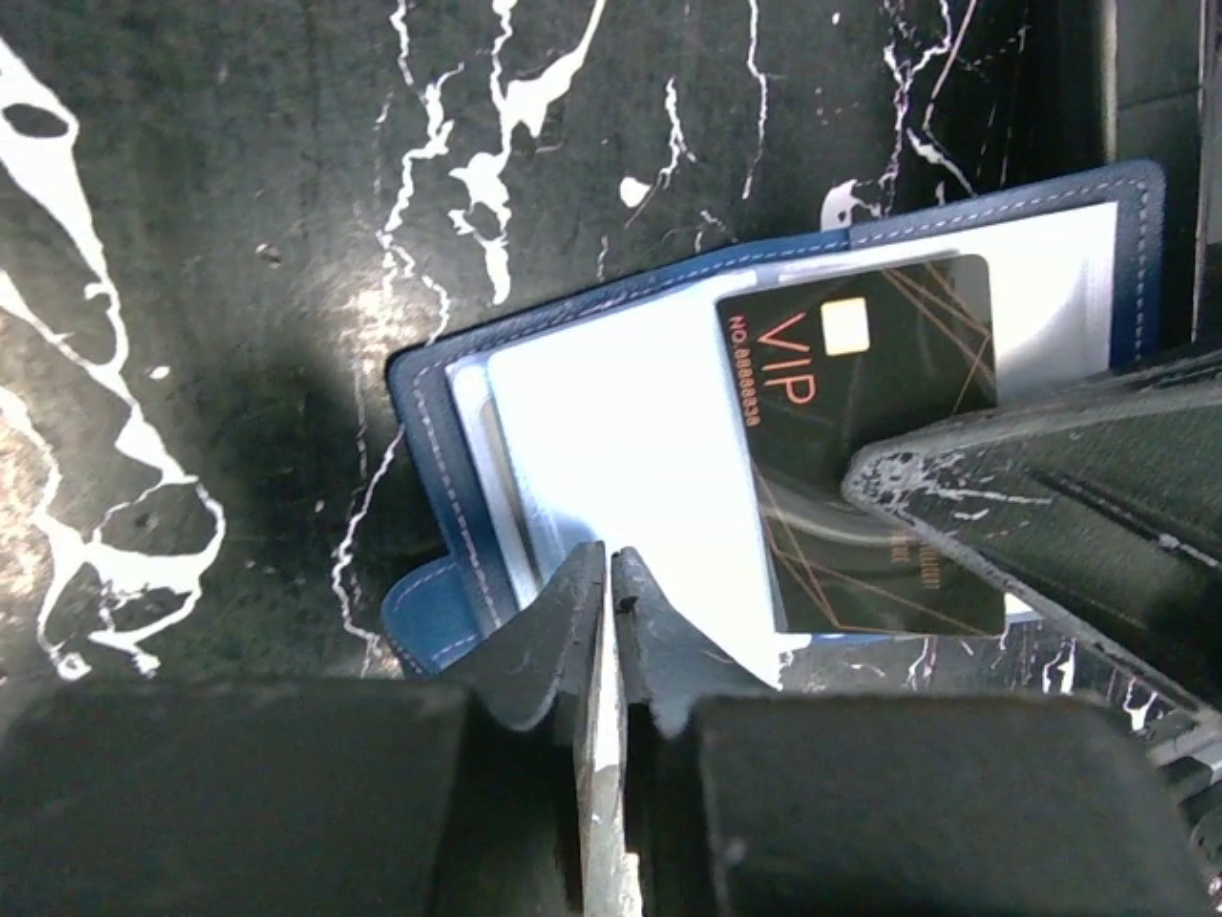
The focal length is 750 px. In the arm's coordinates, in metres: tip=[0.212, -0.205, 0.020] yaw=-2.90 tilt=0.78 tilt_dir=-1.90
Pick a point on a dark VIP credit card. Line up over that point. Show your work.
Dark VIP credit card: pixel (863, 358)
Where the gripper would land: (574, 541)
Gap right in the picture ≈ 0.052 m
Gap up in the picture ≈ 0.040 m
Picture right, in the arm's axes = (cos(yaw), sin(yaw)) = (cos(-2.90), sin(-2.90)) = (-0.971, -0.239)
Picture up, in the arm's axes = (-sin(yaw), cos(yaw)) = (0.239, -0.971)
Move = gap right × picture right + gap up × picture up = 0.052 × (-0.971, -0.239) + 0.040 × (0.239, -0.971) = (-0.041, -0.051) m
Target = tip + move = (0.212, -0.205) + (-0.041, -0.051) = (0.171, -0.256) m
Distance to move = √((-0.041)² + (-0.051)²) = 0.065 m
Lined up to begin with (within 0.02 m)? 0.065 ≥ 0.02, so no
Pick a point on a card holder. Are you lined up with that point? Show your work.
Card holder: pixel (455, 600)
Where the gripper would land: (574, 541)
Gap right in the picture ≈ -0.028 m
Gap up in the picture ≈ -0.008 m
Picture right, in the arm's axes = (cos(yaw), sin(yaw)) = (cos(-2.90), sin(-2.90)) = (-0.971, -0.239)
Picture up, in the arm's axes = (-sin(yaw), cos(yaw)) = (0.239, -0.971)
Move = gap right × picture right + gap up × picture up = -0.028 × (-0.971, -0.239) + (-0.008) × (0.239, -0.971) = (0.025, 0.014) m
Target = tip + move = (0.212, -0.205) + (0.025, 0.014) = (0.237, -0.191) m
Distance to move = √(0.025² + 0.014²) = 0.029 m
Lined up (within 0.02 m)? 0.029 ≥ 0.02, so no
